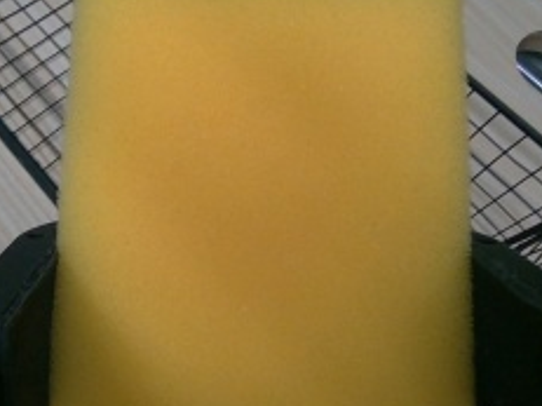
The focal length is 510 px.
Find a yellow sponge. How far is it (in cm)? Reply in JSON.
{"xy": [261, 332], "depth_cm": 7.7}
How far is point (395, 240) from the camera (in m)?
0.078
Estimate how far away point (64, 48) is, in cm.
27.9
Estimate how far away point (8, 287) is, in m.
0.070
